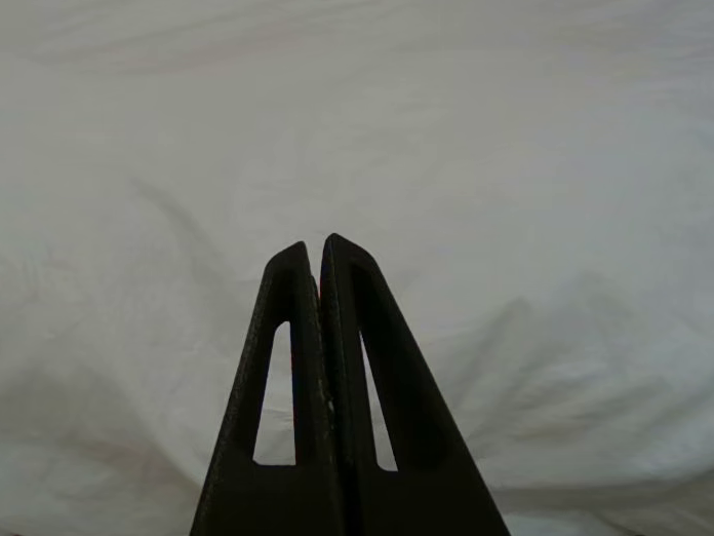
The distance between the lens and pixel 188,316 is 342 mm.
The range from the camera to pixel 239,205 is 357 mm.
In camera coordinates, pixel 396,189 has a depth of 370 mm.
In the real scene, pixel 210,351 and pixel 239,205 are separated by 80 mm, point to point.
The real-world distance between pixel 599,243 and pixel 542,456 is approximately 115 mm.
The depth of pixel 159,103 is 390 mm.
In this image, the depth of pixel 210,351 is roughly 343 mm.
